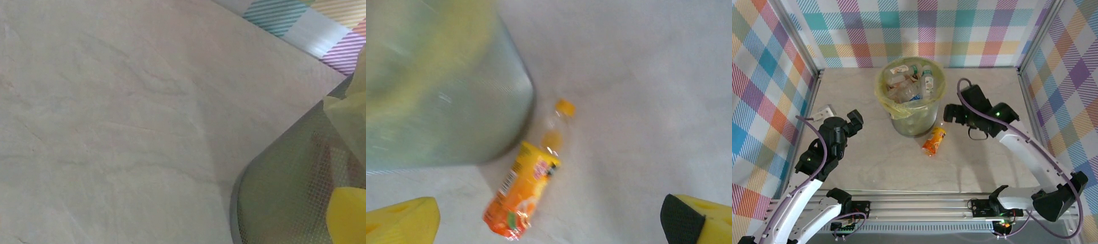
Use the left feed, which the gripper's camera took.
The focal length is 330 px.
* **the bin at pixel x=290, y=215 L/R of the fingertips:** right
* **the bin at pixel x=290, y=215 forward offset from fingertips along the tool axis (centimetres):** 14.5
